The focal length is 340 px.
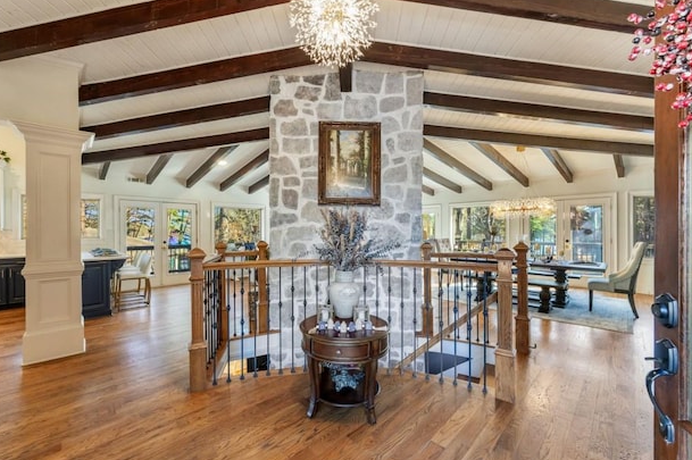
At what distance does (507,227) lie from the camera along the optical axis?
886 centimetres

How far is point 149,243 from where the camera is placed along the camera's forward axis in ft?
24.9

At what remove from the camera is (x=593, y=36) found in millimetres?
2917

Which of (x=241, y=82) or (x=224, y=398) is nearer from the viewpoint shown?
(x=224, y=398)

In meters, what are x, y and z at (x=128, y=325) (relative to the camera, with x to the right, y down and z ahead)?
(-2.95, 1.30, 4.53)

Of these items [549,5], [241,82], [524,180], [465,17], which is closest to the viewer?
[549,5]

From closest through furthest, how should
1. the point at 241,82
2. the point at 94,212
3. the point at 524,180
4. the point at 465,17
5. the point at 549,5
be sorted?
the point at 549,5, the point at 465,17, the point at 241,82, the point at 94,212, the point at 524,180

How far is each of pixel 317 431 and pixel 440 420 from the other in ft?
2.67

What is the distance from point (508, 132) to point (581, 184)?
310cm

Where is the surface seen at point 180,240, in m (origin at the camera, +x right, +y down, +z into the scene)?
(-4.05, 0.25, 8.12)

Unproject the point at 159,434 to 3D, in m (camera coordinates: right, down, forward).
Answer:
(-1.16, 1.27, 2.08)

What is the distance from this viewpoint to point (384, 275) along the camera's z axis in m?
3.95

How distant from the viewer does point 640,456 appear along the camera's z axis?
6.44 ft

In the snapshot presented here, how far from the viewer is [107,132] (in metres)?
4.65

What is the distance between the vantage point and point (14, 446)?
195 centimetres

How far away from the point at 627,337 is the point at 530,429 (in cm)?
292

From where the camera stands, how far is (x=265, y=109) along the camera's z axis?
466cm

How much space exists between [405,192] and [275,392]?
2449 mm

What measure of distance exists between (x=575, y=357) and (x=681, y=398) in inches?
116

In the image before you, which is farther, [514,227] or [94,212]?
[514,227]

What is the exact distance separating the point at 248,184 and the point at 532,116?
7316 millimetres

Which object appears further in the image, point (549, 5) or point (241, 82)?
point (241, 82)

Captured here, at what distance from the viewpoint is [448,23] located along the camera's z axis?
2993mm
